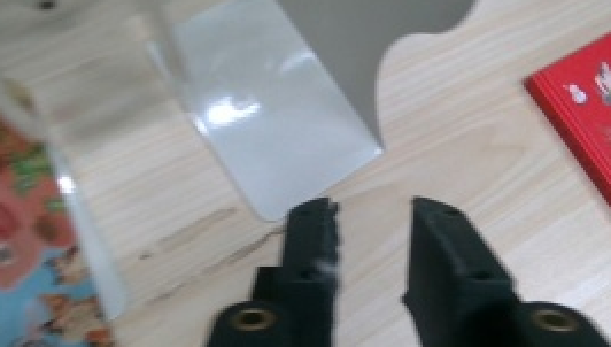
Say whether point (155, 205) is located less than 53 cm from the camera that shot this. yep
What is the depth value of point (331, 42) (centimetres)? Somewhere near 28.9 cm.
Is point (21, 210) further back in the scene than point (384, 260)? nope
